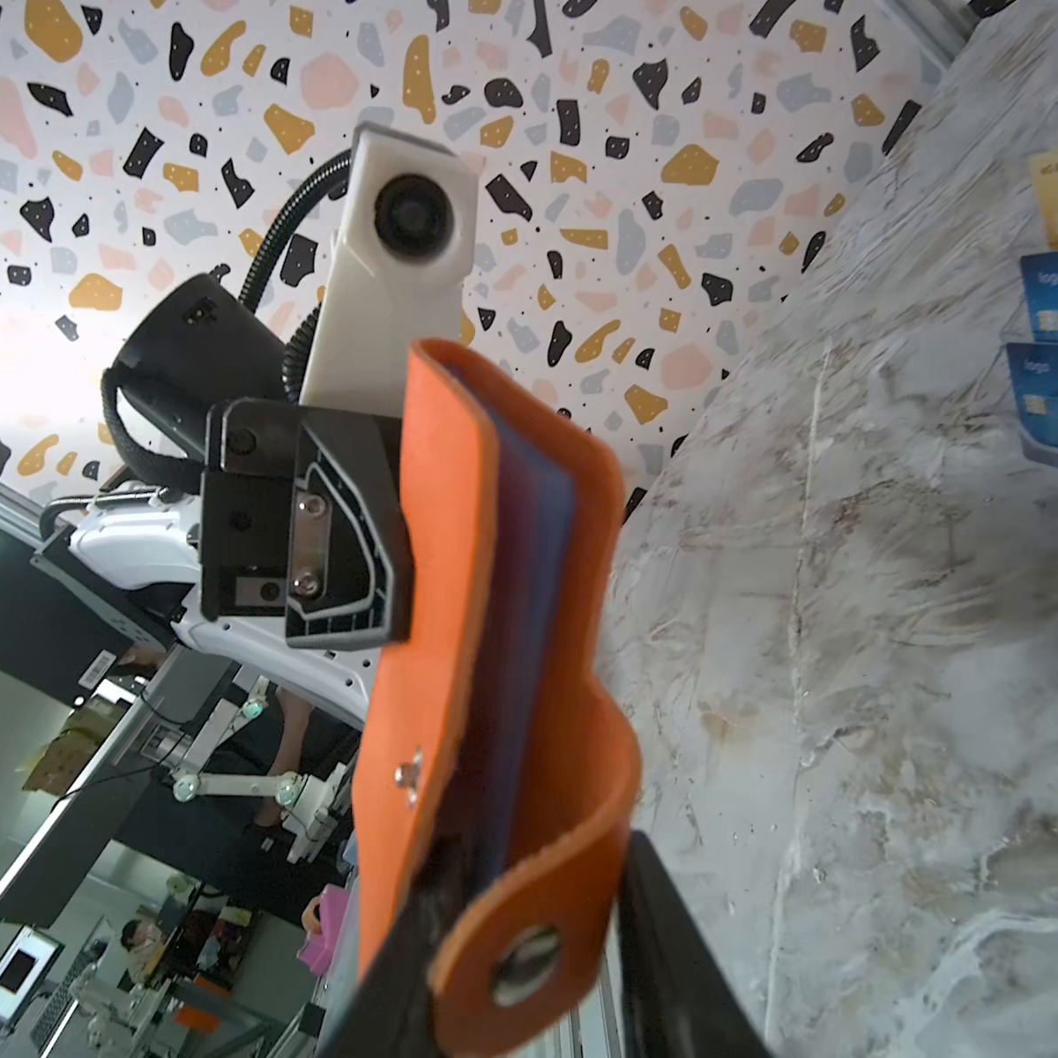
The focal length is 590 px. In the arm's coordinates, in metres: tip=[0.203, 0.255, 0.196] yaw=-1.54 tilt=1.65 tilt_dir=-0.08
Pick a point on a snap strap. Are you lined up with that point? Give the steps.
Snap strap: at (523, 953)
Going straight down, the gripper lands: below the picture
Error right in the picture ≈ 0.008 m
Error up in the picture ≈ -0.022 m (measured parallel to the ground, though from here the point appears above the landing spot)
Picture right, in the arm's axes = (cos(yaw), sin(yaw)) = (cos(-1.54), sin(-1.54)) = (0.031, -1.000)
Picture up, in the arm's axes = (-sin(yaw), cos(yaw)) = (1.000, 0.031)
Move = error right × picture right + error up × picture up = 0.008 × (0.031, -1.000) + (-0.022) × (1.000, 0.031) = (-0.022, -0.009) m
Target = tip + move = (0.203, 0.255) + (-0.022, -0.009) = (0.181, 0.246) m
Length of the move = √((-0.022)² + (-0.009)²) = 0.024 m
Lined up (within 0.02 m)? 0.024 ≥ 0.02, so no
